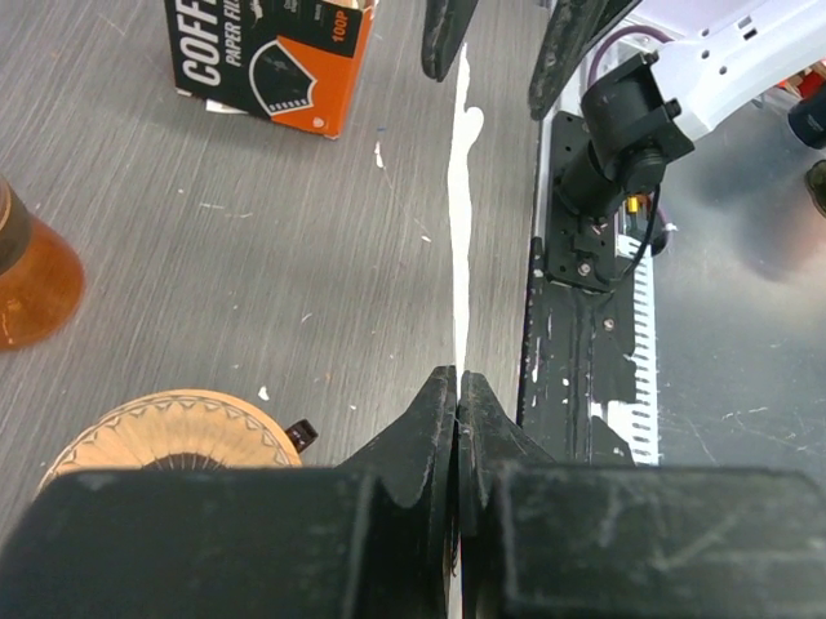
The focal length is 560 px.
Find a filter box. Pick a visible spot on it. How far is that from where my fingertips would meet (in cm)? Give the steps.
Where the fingertips would meet: pixel (455, 379), depth ≈ 14.9 cm
Filter box: pixel (265, 52), depth ≈ 40.6 cm
Forward = object depth - fingertip depth = 40.6 - 14.9 = 25.7 cm
Right of the fingertips ≈ -14.4 cm
Down from the fingertips ≈ -20.9 cm
Distance = sqrt(forward^2 + right^2 + down^2) = sqrt(25.7^2 + (-14.4)^2 + (-20.9)^2) = 36.1 cm
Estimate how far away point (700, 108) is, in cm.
40.0
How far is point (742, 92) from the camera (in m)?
0.391
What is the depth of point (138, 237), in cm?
40.0
